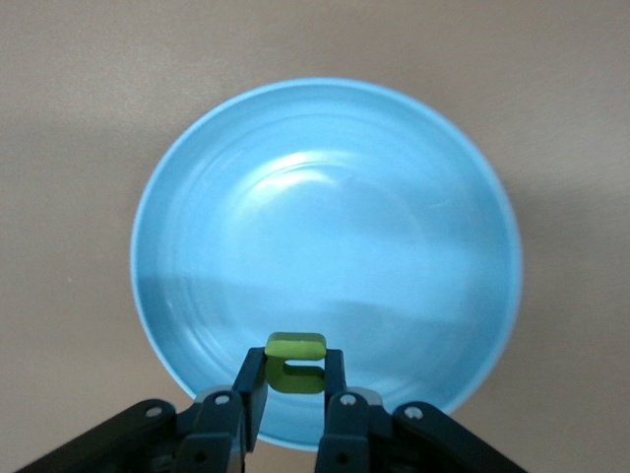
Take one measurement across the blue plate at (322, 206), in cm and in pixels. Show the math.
True span ≈ 19.1 cm
Edge pixels: (134, 228), (519, 253)
Span in the image = √((519 - 134)² + (253 - 228)²) = 386 px
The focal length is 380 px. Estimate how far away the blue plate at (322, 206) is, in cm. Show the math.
Distance = focal length · true span / span in the image = 380 · 19.1 / 386 = 18.8 cm
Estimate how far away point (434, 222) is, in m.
0.204
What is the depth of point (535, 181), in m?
0.202
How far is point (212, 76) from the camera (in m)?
0.202
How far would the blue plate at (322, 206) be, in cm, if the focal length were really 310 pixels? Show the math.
Distance = focal length · true span / span in the image = 310 · 19.1 / 386 = 15.3 cm
